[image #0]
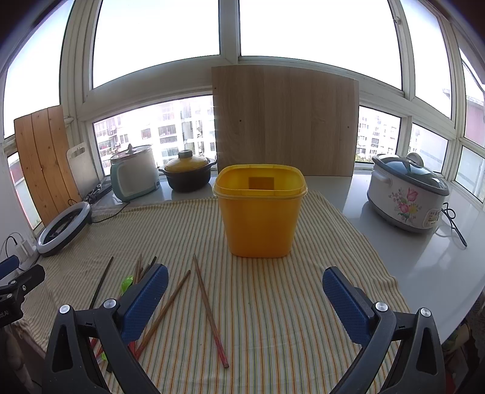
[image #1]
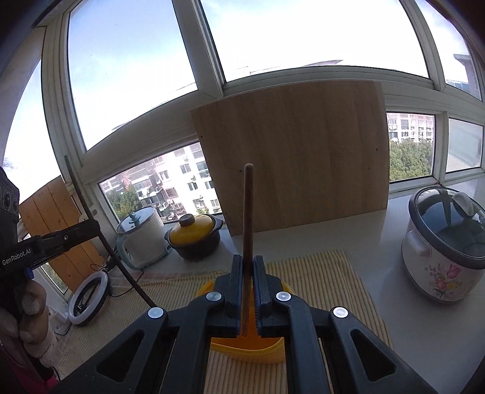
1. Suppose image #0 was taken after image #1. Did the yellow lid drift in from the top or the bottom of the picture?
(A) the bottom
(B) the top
A
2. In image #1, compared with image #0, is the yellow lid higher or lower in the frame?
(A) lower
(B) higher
A
